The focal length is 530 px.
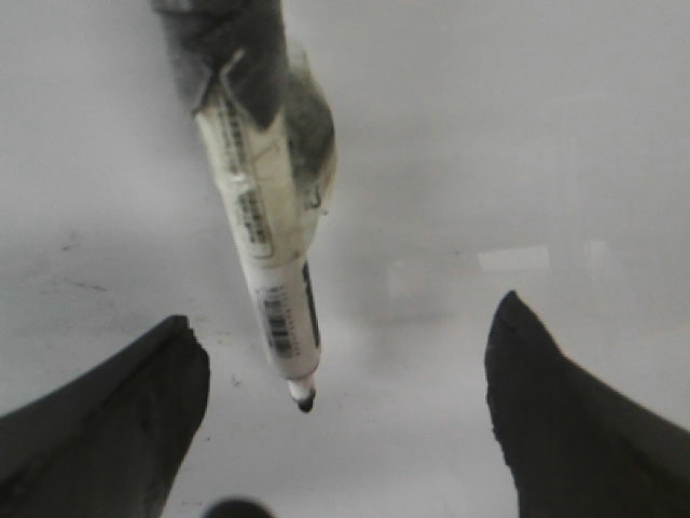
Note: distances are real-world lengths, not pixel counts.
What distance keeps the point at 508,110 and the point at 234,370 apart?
0.365 feet

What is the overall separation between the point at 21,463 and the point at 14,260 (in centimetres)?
9.0

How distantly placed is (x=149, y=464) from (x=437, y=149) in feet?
0.295

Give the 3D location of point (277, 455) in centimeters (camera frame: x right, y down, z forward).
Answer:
(-2.5, 8.1, 19.4)

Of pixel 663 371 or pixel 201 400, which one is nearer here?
pixel 201 400

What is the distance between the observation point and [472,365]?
0.173 metres

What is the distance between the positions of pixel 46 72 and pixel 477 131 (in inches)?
3.77

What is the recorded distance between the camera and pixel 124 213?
0.133 metres

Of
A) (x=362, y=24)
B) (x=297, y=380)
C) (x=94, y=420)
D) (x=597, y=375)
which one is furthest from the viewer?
(x=597, y=375)

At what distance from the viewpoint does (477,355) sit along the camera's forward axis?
17.0cm

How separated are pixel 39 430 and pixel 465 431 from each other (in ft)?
0.506

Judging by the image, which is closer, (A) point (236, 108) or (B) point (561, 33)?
(A) point (236, 108)

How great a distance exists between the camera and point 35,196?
0.422ft

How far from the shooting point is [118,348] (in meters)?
0.158

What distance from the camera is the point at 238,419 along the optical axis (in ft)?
0.593

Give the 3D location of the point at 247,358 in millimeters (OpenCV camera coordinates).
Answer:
(-31, 38, 165)

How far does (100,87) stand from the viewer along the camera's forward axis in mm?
115

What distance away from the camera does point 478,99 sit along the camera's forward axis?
122 millimetres

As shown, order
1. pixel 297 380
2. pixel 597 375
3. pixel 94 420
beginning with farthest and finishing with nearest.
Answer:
pixel 597 375 > pixel 297 380 > pixel 94 420

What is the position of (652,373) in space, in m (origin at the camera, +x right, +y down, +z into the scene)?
(0.105, 0.047, 0.182)

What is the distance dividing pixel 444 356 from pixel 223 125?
0.359 feet

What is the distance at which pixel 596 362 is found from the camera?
176 millimetres

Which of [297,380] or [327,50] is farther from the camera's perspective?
[297,380]
